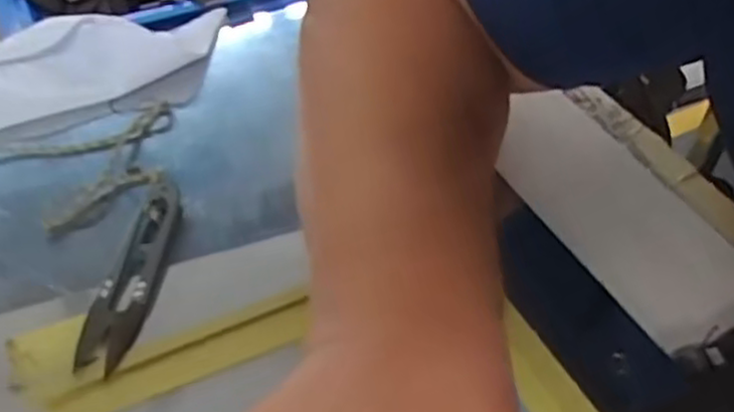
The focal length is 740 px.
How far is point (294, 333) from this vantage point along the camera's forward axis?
0.321 m

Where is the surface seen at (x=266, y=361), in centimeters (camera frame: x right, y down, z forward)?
(-4.2, 6.5, 31.2)

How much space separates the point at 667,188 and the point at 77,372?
316 millimetres

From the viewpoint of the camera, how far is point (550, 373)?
307mm

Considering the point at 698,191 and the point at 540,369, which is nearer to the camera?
the point at 540,369

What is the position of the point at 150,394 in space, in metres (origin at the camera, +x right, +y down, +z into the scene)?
(-0.088, 0.076, 0.300)

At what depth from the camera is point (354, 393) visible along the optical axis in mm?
216

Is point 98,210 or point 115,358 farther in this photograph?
point 98,210

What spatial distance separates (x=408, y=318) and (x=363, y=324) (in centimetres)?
1.5

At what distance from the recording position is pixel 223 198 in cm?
37.9

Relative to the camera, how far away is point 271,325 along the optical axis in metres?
0.324

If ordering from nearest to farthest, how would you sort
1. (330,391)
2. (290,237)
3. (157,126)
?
1. (330,391)
2. (290,237)
3. (157,126)

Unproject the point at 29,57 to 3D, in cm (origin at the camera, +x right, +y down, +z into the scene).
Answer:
(-19.7, -8.7, 43.3)

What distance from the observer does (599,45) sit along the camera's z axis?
326 mm

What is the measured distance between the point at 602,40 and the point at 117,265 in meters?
0.239

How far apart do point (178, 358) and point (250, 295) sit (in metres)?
0.042

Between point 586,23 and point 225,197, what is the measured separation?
19.2 centimetres

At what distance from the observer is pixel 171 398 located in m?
0.297

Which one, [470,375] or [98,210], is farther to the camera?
[98,210]

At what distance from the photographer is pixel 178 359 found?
0.311 m

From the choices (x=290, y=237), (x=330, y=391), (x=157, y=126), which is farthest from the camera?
(x=157, y=126)

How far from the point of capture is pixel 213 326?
0.322 meters

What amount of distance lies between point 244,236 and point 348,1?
4.85 inches
